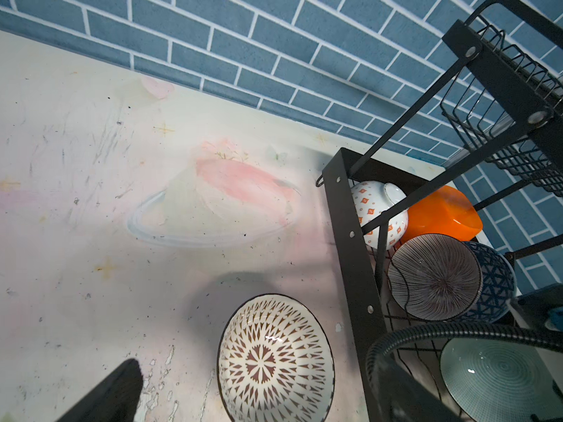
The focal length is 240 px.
[request] Could you check if the pale green bowl near (496, 373) is closer to the camera than 17 centimetres? Yes or no?
[reply] no
[request] distance the pale green bowl near (496, 373) and the point at (52, 114)
(Unit: centimetres) Answer in a sentence.
[reply] Measured in 3D, the distance from the pale green bowl near (496, 373) to the point at (52, 114) is 63.9 centimetres.
[request] Compute the depth of the point at (444, 174) in camera coordinates. (Unit: centimetres) Answer in a sentence.
[reply] The range from the camera to the point at (444, 174) is 25.3 centimetres.
[request] How far is the dish rack near (350, 234) from me, looking through this camera? (Unit: centimetres) Answer in a sentence.
[reply] The distance from the camera to the dish rack near (350, 234) is 34.0 centimetres.
[request] Which is the more faraway one, the point at (505, 103) or the point at (52, 114)? Answer in a sentence.
[reply] Of the pair the point at (505, 103) and the point at (52, 114), the one farther out is the point at (52, 114).
[request] The dish rack near (350, 234) from the point at (253, 238), distance? (Unit: centimetres) Answer in a sentence.
[reply] distance from the dish rack near (350, 234) to the point at (253, 238) is roughly 13.6 centimetres
[request] Depth estimate for the brown-and-white patterned bowl near (276, 360), please. (Unit: centimetres) Answer in a sentence.
[reply] In camera coordinates, the brown-and-white patterned bowl near (276, 360) has a depth of 24.2 centimetres.
[request] Looking at this photo, is the point at (486, 176) or the point at (253, 238) farther from where the picture was taken? Answer in a sentence.
[reply] From the camera's viewpoint, the farther of the point at (486, 176) and the point at (253, 238) is the point at (486, 176).
